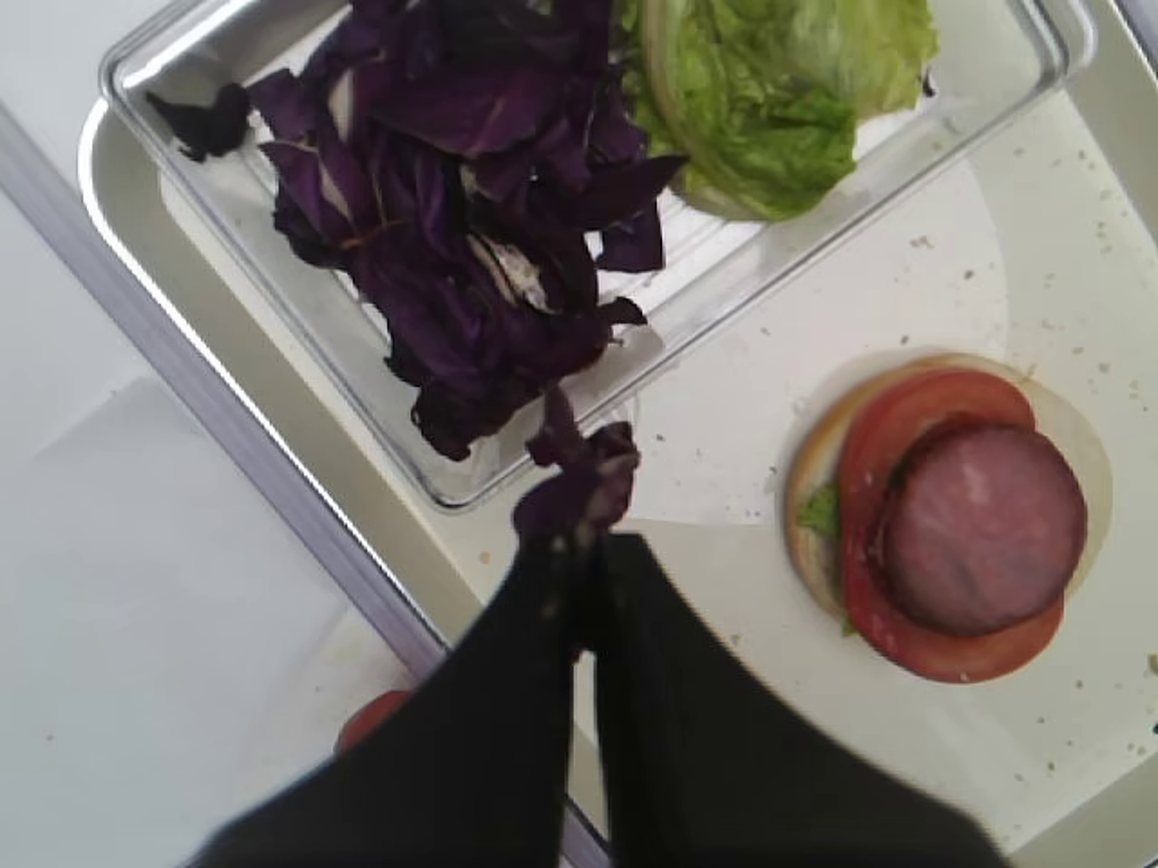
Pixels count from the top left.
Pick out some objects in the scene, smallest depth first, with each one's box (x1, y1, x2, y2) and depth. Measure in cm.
- green lettuce: [622, 0, 935, 221]; 24.5 cm
- sausage slice: [879, 425, 1087, 637]; 24.6 cm
- red tomato: [838, 367, 1035, 526]; 25.1 cm
- red tomato slice: [838, 367, 1064, 684]; 25.1 cm
- clear plastic tray: [101, 0, 1093, 508]; 25.9 cm
- green lettuce: [796, 483, 840, 541]; 26.0 cm
- bread slice: [783, 354, 1113, 622]; 26.7 cm
- white tray: [163, 96, 1158, 868]; 27.3 cm

